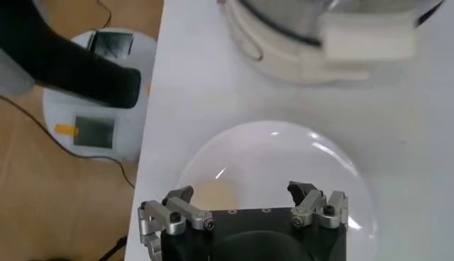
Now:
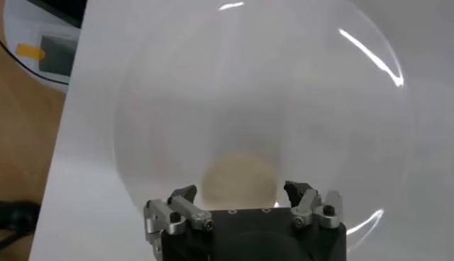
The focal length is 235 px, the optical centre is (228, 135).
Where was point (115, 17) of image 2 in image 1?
[161, 151]
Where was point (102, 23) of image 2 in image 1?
[152, 157]
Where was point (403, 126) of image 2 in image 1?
[366, 214]
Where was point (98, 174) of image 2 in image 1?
out of view
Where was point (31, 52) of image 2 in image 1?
[67, 130]
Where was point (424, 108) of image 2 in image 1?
[380, 197]
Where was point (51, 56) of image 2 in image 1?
[84, 132]
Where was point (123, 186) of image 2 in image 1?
out of view
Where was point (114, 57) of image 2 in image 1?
[162, 180]
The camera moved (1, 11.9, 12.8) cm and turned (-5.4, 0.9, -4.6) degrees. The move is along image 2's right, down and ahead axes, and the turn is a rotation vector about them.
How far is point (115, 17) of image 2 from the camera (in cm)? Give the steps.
Match in image 1: (161, 151)
Lens distortion: small
With the camera's turn undone = (161, 151) rotated by (5.4, -0.9, 4.6) degrees = (157, 123)
Shift in y = 123 − 17 = 106 px
Pixels from centre = 123 − 135 = -12 px
Depth = (focal length × move down − pixels from centre × move ahead) / shift = (235 × 11.9 − (-12) × 12.8) / 106 = (2796.5 − (-153.6)) / 106 = 2950.1 / 106 = 27.8 cm
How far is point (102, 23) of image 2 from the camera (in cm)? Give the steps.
Match in image 1: (152, 157)
Lens distortion: small
With the camera's turn undone = (152, 157) rotated by (5.4, -0.9, 4.6) degrees = (148, 129)
Shift in y = 129 − 23 = 106 px
Pixels from centre = 129 − 135 = -6 px
Depth = (focal length × move down − pixels from centre × move ahead) / shift = (235 × 11.9 − (-6) × 12.8) / 106 = (2796.5 − (-76.8)) / 106 = 2873.3 / 106 = 27.1 cm
